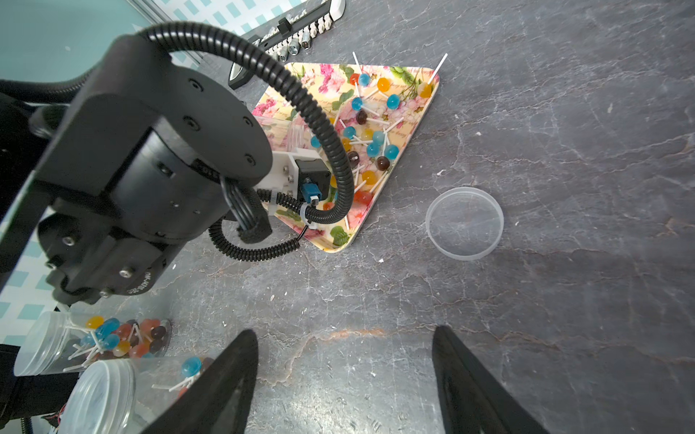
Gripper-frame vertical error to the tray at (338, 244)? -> The TCP, moving up or down in the tool frame to center on the tray at (338, 244), needs to go 2.1 in down.
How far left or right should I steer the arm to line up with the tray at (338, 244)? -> The TCP must translate sideways to align with the tray at (338, 244), by 0.2 in left.
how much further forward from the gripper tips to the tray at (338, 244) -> Along where the gripper points, the separation between its tips and the tray at (338, 244) is 5.8 in.
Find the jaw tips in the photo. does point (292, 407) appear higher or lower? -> In the photo, point (292, 407) appears lower than the jaw tips.
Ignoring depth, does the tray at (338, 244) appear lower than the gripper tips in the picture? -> No.
